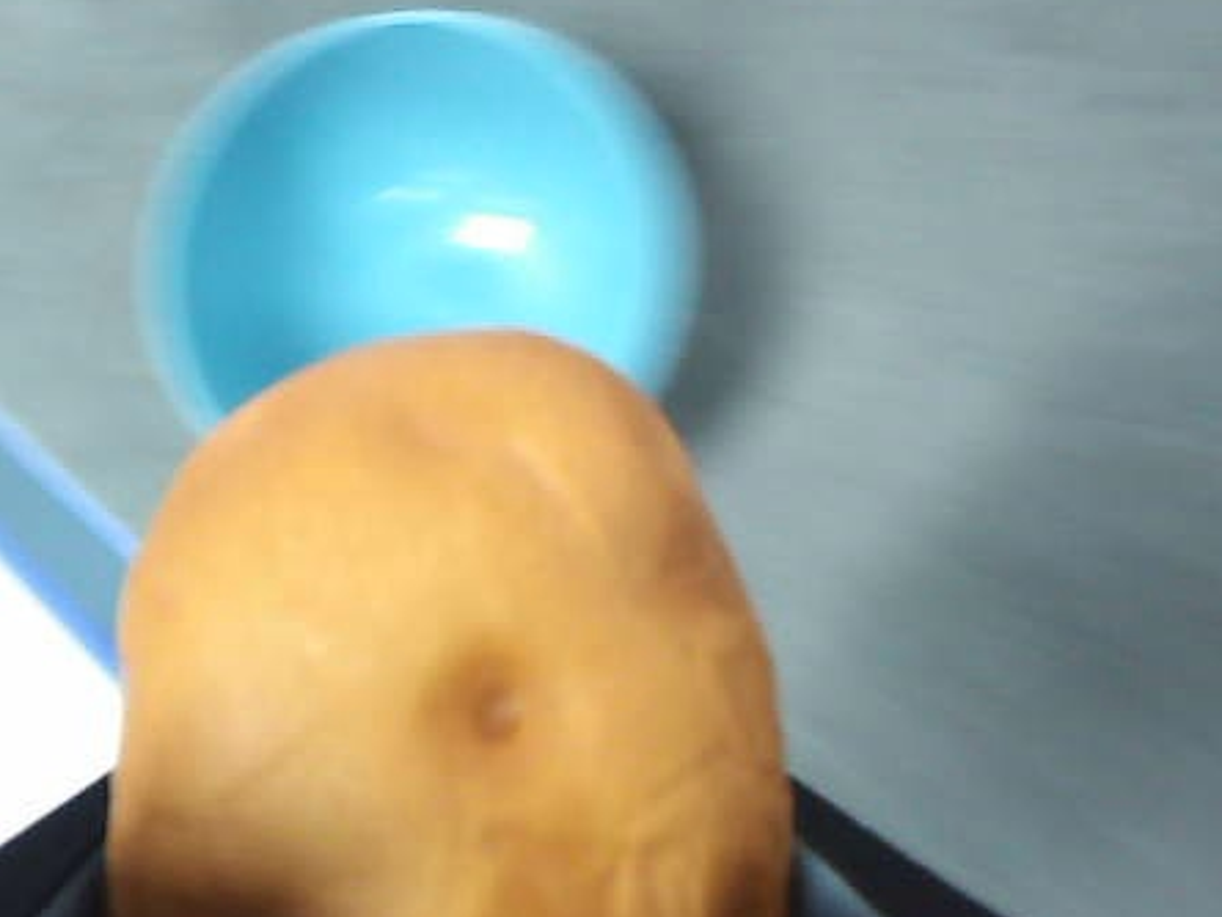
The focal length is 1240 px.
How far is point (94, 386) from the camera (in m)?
0.354
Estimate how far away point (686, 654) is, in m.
0.094
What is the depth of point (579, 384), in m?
0.101
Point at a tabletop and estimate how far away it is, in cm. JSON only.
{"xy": [1016, 287], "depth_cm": 30.9}
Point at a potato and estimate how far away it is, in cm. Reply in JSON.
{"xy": [444, 786], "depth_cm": 8.5}
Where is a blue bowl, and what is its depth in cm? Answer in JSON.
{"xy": [416, 205], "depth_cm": 33.0}
